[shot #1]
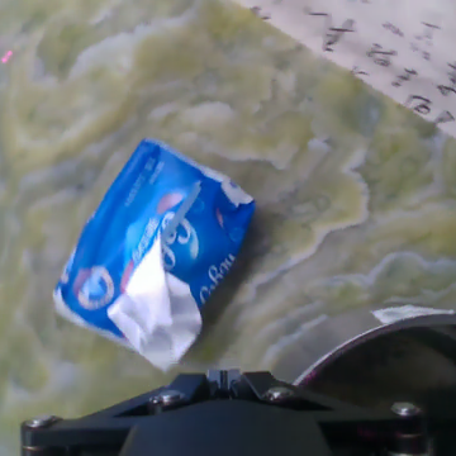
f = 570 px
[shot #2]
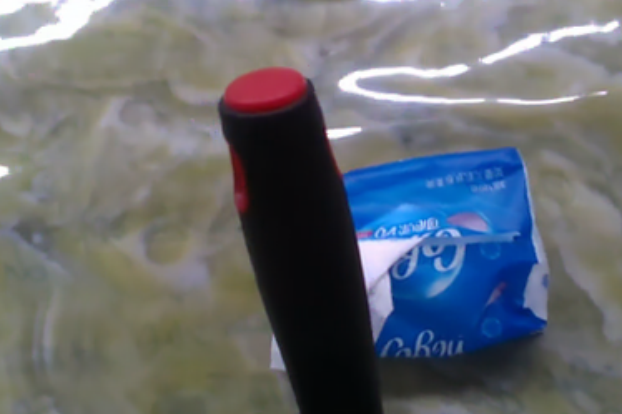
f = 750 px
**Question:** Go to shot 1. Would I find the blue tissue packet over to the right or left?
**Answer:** left

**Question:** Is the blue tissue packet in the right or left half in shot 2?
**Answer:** right

